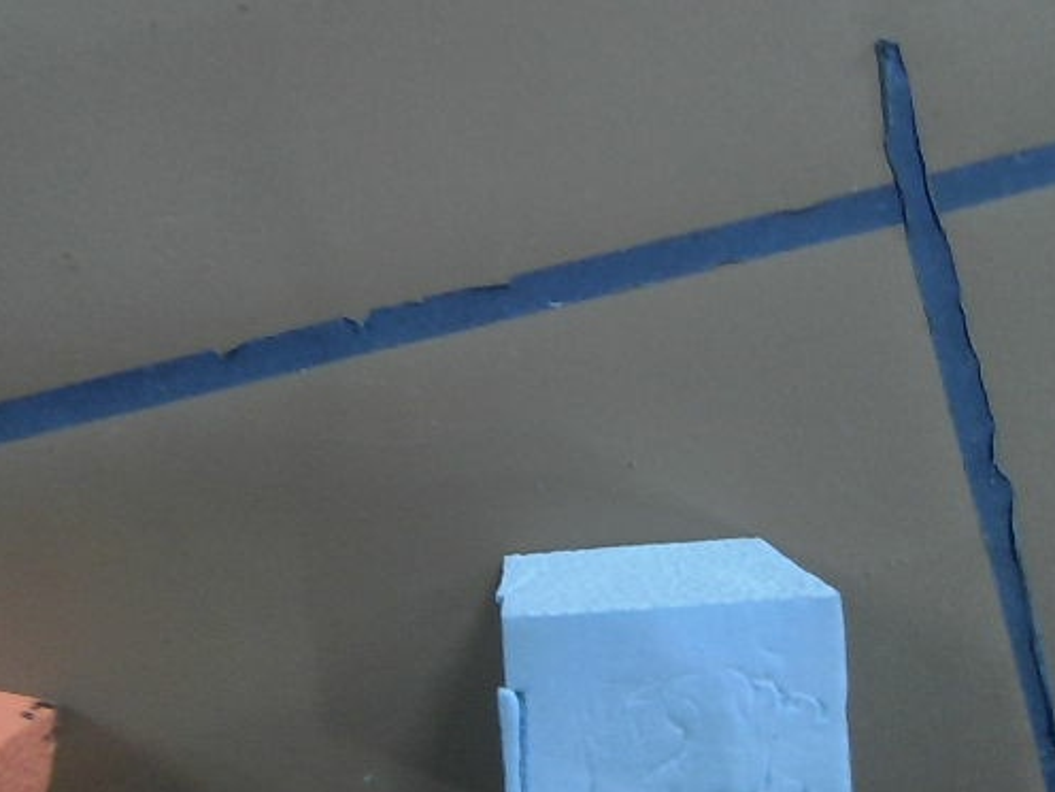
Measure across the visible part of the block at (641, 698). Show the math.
Physical size ≈ 5.9 cm
Endpoints: (498, 706), (844, 689)
Size in pixels = √((844 - 498)² + (706 - 689)²) = 346 px
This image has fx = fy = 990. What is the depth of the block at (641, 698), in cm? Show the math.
Depth = focal length · physical size / size in pixels = 990 · 5.9 / 346 = 16.9 cm
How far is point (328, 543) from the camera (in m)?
0.227
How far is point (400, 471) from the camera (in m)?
0.228
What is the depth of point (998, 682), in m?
0.228
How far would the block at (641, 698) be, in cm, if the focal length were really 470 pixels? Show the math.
Depth = focal length · physical size / size in pixels = 470 · 5.9 / 346 = 8.0 cm
